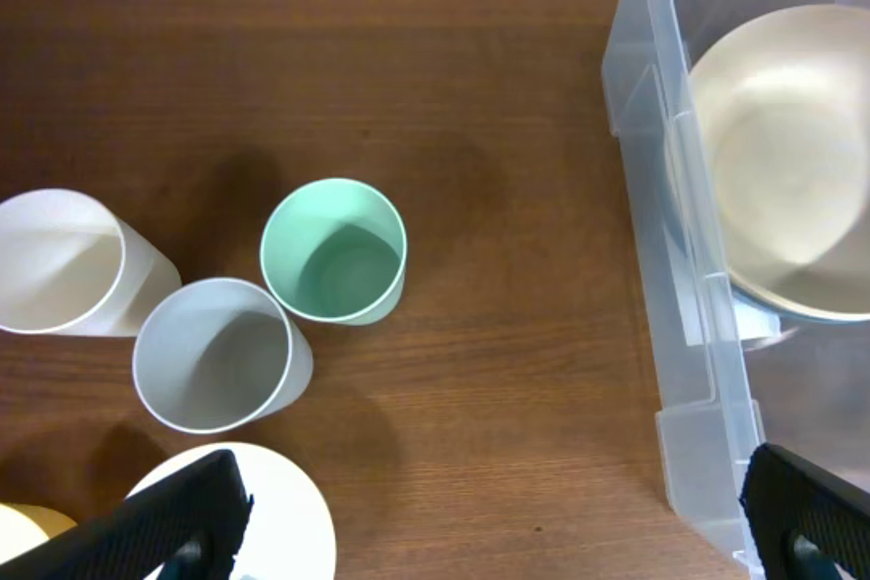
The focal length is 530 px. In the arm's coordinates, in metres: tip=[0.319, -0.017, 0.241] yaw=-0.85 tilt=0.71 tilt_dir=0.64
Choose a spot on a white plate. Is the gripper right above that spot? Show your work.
White plate: pixel (285, 553)
Spot straight below the gripper: (472, 439)
Error right in the picture ≈ -0.108 m
Error up in the picture ≈ -0.066 m
Picture right, in the arm's axes = (cos(yaw), sin(yaw)) = (cos(-0.85), sin(-0.85)) = (0.660, -0.751)
Picture up, in the arm's axes = (-sin(yaw), cos(yaw)) = (0.751, 0.660)
Move = error right × picture right + error up × picture up = -0.108 × (0.660, -0.751) + (-0.066) × (0.751, 0.660) = (-0.121, 0.038) m
New position = tip + move = (0.319, -0.017) + (-0.121, 0.038) = (0.198, 0.021) m
Length of the move = √((-0.121)² + 0.038²) = 0.127 m
Lined up (within 0.02 m)? 0.127 ≥ 0.02, so no
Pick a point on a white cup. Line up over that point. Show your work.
White cup: pixel (221, 348)
Spot straight below the gripper: (472, 439)
Error right in the picture ≈ -0.157 m
Error up in the picture ≈ 0.053 m
Picture right, in the arm's axes = (cos(yaw), sin(yaw)) = (cos(-0.85), sin(-0.85)) = (0.660, -0.751)
Picture up, in the arm's axes = (-sin(yaw), cos(yaw)) = (0.751, 0.660)
Move = error right × picture right + error up × picture up = -0.157 × (0.660, -0.751) + 0.053 × (0.751, 0.660) = (-0.064, 0.153) m
New position = tip + move = (0.319, -0.017) + (-0.064, 0.153) = (0.255, 0.136) m
Length of the move = √((-0.064)² + 0.153²) = 0.166 m
Lined up before the move (within 0.02 m)? 0.166 ≥ 0.02, so no
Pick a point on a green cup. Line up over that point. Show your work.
Green cup: pixel (332, 247)
Spot straight below the gripper: (472, 439)
Error right in the picture ≈ -0.096 m
Error up in the picture ≈ 0.121 m
Picture right, in the arm's axes = (cos(yaw), sin(yaw)) = (cos(-0.85), sin(-0.85)) = (0.660, -0.751)
Picture up, in the arm's axes = (-sin(yaw), cos(yaw)) = (0.751, 0.660)
Move = error right × picture right + error up × picture up = -0.096 × (0.660, -0.751) + 0.121 × (0.751, 0.660) = (0.028, 0.152) m
New position = tip + move = (0.319, -0.017) + (0.028, 0.152) = (0.347, 0.135) m
Length of the move = √(0.028² + 0.152²) = 0.155 m
Lined up before the move (within 0.02 m)? 0.155 ≥ 0.02, so no
